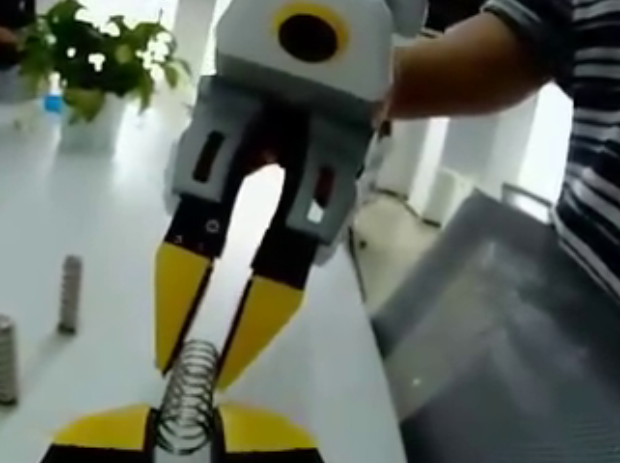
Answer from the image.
Let me know the depth of the spot at (x=230, y=49). [centimetres] A rough figure will do. -> About 15 cm from the camera.
Let me know the depth of the spot at (x=55, y=114). [centimetres] A rough figure will do. -> About 102 cm from the camera.
Let me know the depth of the spot at (x=294, y=232). [centimetres] A rough figure will do. -> About 16 cm from the camera.
Let me know the depth of the spot at (x=383, y=400). [centimetres] A rough figure will do. -> About 29 cm from the camera.
Let me know the depth of the spot at (x=292, y=373). [centimetres] A rough figure will do. -> About 29 cm from the camera.
